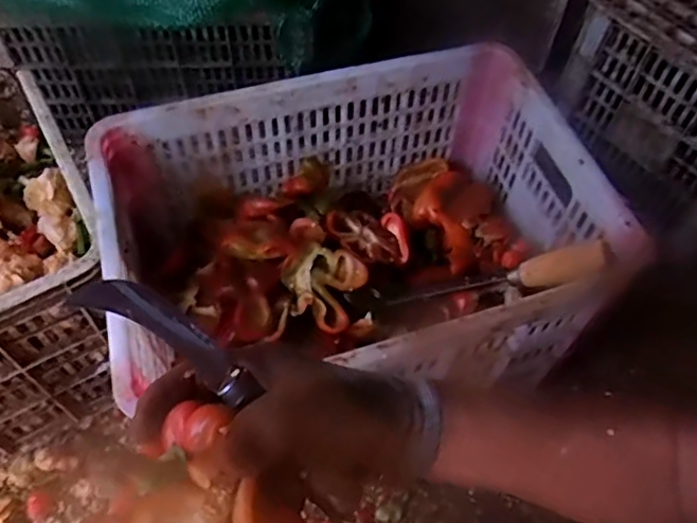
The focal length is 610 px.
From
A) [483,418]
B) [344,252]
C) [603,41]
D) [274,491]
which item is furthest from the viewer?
[603,41]

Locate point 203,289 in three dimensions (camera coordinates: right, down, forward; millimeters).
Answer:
(-171, 33, 720)

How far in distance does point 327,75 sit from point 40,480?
1.973ft

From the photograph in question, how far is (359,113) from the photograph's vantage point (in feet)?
2.560

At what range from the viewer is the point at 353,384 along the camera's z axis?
322mm

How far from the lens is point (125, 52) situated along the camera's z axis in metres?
0.915

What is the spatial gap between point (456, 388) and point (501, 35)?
834mm

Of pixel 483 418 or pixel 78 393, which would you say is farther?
pixel 78 393

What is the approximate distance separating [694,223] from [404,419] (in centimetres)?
74.6

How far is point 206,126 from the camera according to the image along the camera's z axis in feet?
2.350

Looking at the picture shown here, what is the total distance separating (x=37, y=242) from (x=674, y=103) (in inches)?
32.26

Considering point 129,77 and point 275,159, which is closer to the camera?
point 275,159

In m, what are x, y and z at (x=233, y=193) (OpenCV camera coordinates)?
(-0.154, -0.092, 0.817)

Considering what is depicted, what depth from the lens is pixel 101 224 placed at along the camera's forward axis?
58.5cm

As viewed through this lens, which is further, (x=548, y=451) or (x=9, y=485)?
(x=9, y=485)

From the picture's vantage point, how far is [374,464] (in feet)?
1.081

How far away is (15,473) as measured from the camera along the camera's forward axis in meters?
0.751

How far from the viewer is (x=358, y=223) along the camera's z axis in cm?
77.7

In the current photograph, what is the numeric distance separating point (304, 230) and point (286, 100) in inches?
6.11

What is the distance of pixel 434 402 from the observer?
0.346 m

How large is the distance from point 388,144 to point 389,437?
59.4cm

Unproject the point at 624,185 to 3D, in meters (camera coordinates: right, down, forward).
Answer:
(0.426, -0.117, 0.939)

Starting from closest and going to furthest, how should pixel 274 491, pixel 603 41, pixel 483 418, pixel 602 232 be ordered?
1. pixel 274 491
2. pixel 483 418
3. pixel 602 232
4. pixel 603 41
